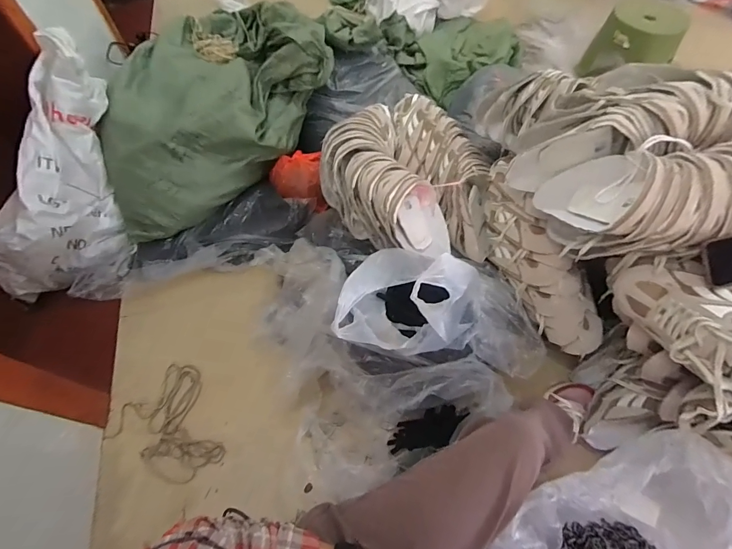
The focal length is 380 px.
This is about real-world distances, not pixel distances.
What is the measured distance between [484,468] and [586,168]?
0.597 metres

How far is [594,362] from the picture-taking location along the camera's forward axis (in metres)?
0.919

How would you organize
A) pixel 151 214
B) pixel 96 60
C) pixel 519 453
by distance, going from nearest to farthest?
pixel 519 453 < pixel 151 214 < pixel 96 60

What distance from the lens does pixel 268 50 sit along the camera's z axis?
1255 mm

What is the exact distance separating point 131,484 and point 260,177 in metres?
0.858

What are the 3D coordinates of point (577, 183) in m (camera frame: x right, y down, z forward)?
(0.423, -0.181, 0.754)

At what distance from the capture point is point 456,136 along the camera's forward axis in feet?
3.286

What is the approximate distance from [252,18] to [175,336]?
1.156m

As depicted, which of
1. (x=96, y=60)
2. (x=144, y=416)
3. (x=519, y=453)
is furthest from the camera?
(x=96, y=60)

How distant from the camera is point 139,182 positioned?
3.648 ft

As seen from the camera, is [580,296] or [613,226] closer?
[613,226]

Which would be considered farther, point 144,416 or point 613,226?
point 144,416

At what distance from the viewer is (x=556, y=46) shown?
1.602 m

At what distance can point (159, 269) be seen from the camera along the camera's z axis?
1125mm

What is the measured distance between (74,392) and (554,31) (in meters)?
2.147

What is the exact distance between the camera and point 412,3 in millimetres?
1600

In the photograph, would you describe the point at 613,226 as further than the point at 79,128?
No

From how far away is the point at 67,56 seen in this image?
94.7cm

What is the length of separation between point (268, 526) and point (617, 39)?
1836 millimetres

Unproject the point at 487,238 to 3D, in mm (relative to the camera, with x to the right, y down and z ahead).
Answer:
(305, -90, 949)

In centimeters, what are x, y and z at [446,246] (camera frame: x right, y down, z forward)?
(19.9, -6.9, 93.1)

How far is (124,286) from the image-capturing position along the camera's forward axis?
3.791 ft

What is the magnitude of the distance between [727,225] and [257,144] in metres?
1.066
